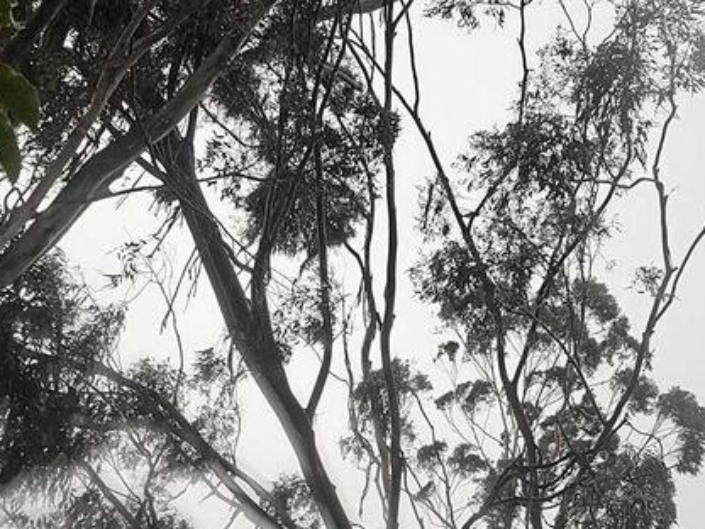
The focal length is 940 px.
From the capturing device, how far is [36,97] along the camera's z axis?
62.2 inches

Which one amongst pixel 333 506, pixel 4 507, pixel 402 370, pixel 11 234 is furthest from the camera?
pixel 402 370

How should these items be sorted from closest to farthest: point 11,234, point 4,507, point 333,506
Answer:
point 11,234
point 333,506
point 4,507

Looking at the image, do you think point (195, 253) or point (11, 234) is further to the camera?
point (195, 253)

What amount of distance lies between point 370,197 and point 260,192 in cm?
91

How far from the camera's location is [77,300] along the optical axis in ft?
22.3

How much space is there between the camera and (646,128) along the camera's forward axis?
276 inches

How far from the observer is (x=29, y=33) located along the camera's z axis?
14.3 ft

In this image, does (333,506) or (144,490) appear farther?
(144,490)

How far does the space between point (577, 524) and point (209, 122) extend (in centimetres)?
431

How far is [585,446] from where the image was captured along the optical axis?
8.49m

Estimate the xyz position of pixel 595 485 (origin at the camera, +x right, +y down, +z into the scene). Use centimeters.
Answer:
(169, 154, 646)

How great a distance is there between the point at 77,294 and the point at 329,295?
193cm

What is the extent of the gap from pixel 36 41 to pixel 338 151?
6.48 ft

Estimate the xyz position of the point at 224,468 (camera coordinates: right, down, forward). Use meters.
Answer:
(-0.91, 1.45, 6.67)

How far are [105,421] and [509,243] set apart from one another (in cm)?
318

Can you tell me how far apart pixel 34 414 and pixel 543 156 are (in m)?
3.88

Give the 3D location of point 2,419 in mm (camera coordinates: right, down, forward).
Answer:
(-2225, 988, 6058)

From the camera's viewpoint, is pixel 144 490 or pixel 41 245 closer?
pixel 41 245

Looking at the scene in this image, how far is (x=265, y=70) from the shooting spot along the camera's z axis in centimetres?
669

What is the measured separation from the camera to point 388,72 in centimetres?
522

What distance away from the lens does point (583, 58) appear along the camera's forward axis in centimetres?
727

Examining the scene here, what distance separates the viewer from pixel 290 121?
6.06 metres
